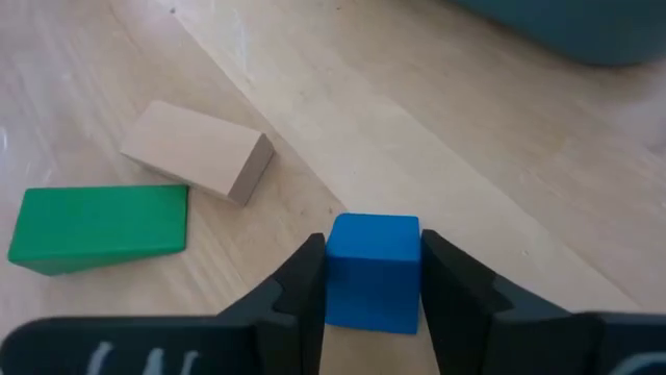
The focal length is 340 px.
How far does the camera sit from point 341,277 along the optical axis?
0.103 m

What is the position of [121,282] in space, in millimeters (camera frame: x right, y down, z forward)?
(-86, 38, 135)

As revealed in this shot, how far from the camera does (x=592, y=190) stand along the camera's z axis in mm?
115

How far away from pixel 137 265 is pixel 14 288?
5.9 cm

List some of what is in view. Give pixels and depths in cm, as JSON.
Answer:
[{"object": "blue cube", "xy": [373, 272], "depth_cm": 10.0}, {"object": "green block", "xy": [99, 229], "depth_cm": 12.9}, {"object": "tan block", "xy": [197, 151], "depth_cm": 13.7}]

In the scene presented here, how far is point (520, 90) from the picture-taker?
0.442 feet

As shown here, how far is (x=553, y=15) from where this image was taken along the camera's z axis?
0.120 meters

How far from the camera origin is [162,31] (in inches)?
7.45

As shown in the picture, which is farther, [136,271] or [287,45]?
[287,45]

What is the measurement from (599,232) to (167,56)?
210mm

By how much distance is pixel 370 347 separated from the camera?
11.0 cm

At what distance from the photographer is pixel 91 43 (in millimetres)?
197

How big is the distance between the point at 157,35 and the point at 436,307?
20.0 centimetres

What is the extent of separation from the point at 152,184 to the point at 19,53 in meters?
0.149

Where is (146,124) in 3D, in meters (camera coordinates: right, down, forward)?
(-0.083, -0.028, 0.147)

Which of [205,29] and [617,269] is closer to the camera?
[617,269]

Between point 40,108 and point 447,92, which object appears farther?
point 40,108

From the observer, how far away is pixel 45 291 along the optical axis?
0.140 metres
